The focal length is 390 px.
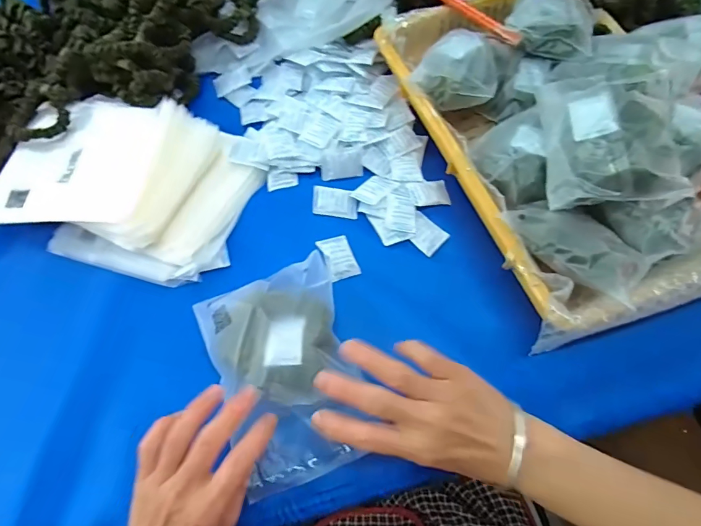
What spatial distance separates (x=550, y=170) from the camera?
363 mm

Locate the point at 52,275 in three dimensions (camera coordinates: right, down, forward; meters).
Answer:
(-0.305, 0.012, 0.405)

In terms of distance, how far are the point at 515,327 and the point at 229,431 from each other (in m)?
0.27

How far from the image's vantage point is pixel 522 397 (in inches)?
13.92

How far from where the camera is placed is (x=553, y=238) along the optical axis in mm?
348

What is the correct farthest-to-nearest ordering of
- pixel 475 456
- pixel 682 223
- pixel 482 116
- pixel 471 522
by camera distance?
pixel 482 116 → pixel 471 522 → pixel 682 223 → pixel 475 456

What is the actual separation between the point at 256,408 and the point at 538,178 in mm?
327

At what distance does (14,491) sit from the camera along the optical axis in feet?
1.05

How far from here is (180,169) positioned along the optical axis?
1.319 ft

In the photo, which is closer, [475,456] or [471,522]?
[475,456]

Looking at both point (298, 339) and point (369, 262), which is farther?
point (369, 262)

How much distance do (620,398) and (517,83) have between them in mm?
334

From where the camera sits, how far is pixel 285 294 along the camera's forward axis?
34.5cm

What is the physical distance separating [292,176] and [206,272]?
14.0 centimetres

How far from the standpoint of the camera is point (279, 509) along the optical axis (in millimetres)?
311

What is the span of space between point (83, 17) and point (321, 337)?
0.46 metres

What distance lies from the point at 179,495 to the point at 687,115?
517 millimetres

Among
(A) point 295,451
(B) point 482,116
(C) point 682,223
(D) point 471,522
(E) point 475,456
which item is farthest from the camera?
(B) point 482,116

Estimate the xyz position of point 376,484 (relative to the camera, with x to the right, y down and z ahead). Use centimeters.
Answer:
(2.1, 18.0, 32.0)

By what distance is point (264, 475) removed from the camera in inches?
12.13

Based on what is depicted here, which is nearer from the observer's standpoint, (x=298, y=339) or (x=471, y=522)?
(x=298, y=339)

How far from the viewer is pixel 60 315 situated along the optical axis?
39.4cm

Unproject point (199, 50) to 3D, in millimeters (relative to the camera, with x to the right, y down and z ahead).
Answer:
(-199, -280, 520)
